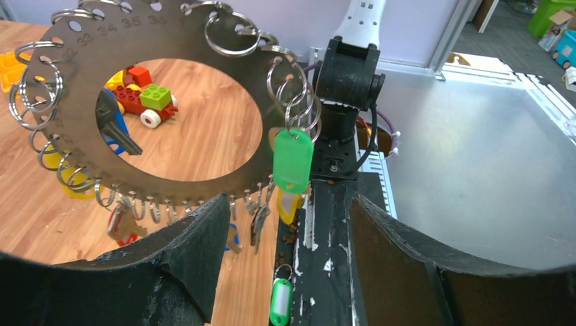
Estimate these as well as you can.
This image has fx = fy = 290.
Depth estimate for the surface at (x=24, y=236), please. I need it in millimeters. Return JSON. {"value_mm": 313}
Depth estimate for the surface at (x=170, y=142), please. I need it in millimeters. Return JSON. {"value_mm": 433}
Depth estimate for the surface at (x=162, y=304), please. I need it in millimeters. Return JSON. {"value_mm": 71}
